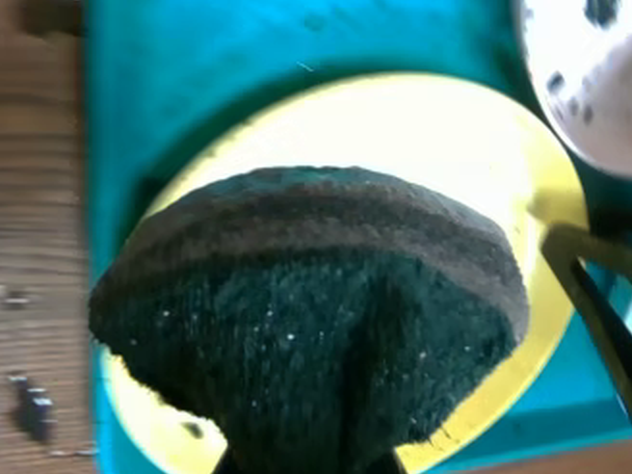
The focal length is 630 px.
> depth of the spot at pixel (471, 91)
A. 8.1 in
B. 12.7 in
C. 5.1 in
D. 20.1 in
A
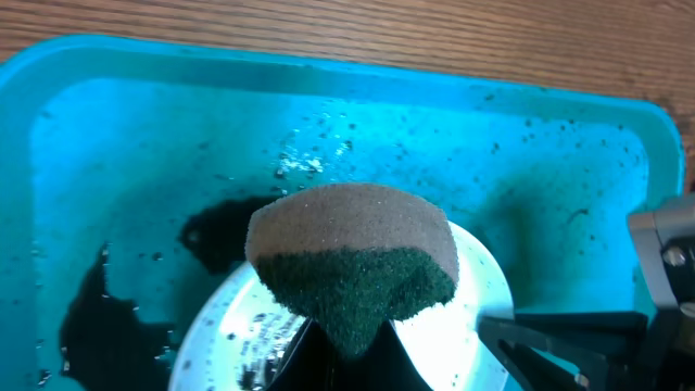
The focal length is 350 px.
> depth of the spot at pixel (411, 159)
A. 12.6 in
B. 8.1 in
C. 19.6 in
B
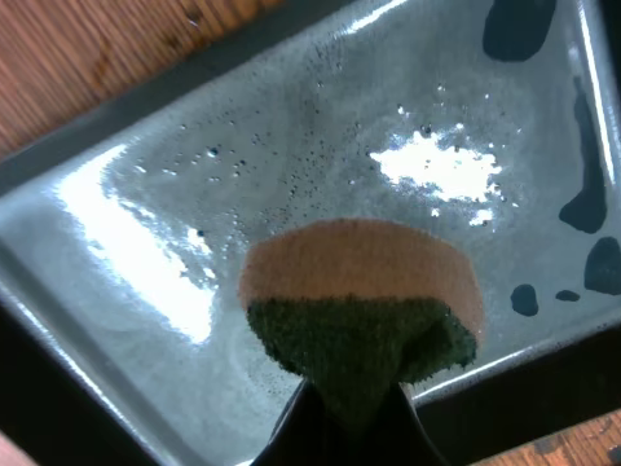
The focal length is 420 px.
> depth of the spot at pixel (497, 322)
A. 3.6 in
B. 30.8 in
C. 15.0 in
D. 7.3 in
D
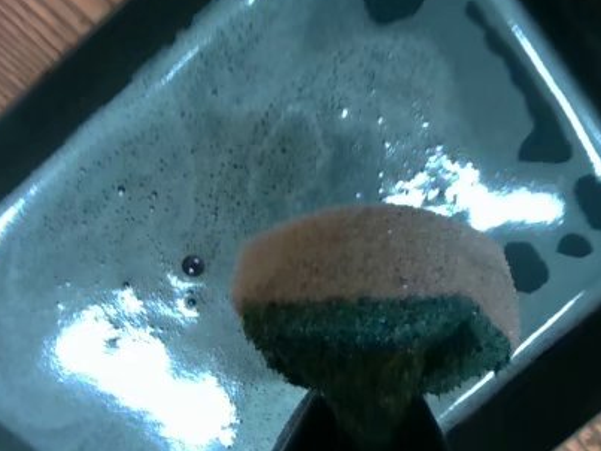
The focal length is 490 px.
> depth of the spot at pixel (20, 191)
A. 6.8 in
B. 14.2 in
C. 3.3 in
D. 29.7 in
A
